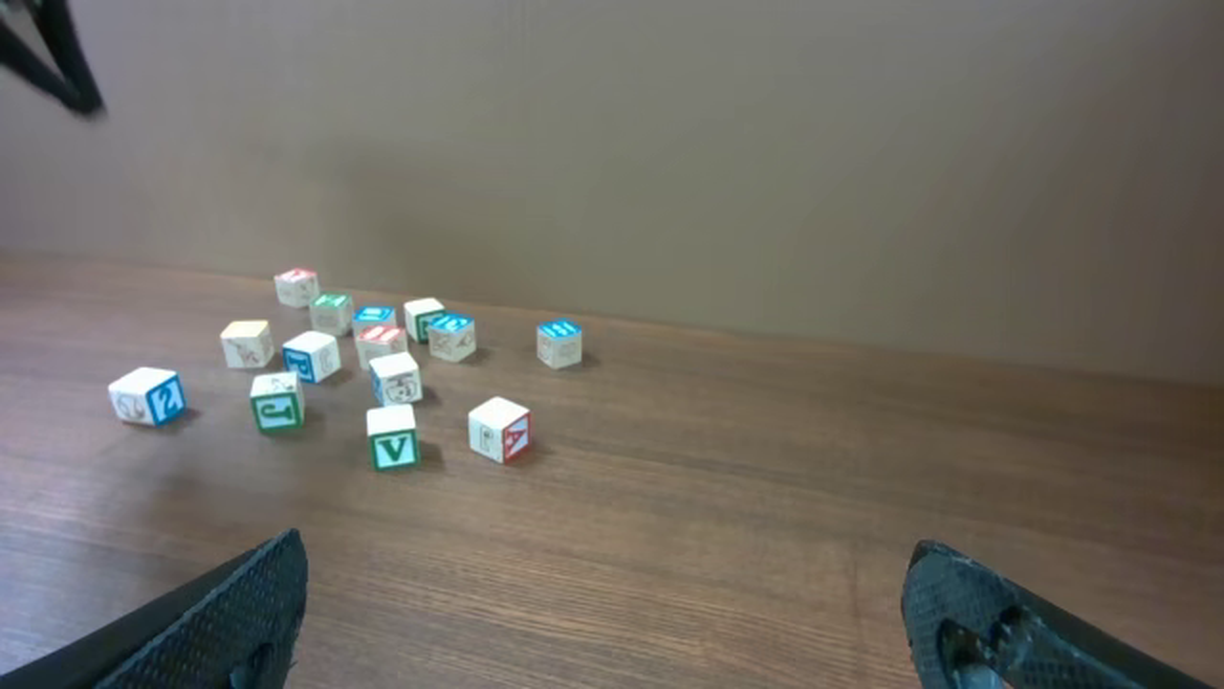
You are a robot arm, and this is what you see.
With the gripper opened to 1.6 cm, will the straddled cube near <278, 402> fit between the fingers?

no

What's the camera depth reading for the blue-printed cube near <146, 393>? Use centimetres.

42.3 cm

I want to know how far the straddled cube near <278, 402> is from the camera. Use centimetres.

42.8 cm

